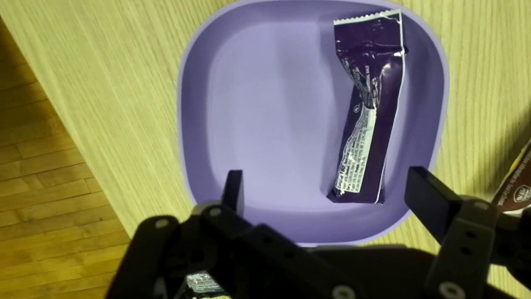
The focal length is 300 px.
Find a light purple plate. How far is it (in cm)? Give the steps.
Location: (266, 83)
Edges: (179, 122), (443, 122)
Apparent span = 443 - 179 = 264 px
Actual span: about 18.3 cm
Depth = focal length * actual span / apparent span = 300 * 18.3 / 264 = 20.8 cm
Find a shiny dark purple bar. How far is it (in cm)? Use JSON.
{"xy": [369, 44], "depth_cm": 19.1}
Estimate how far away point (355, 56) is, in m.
0.194
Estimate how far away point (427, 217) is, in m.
0.138
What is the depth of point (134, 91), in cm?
23.6
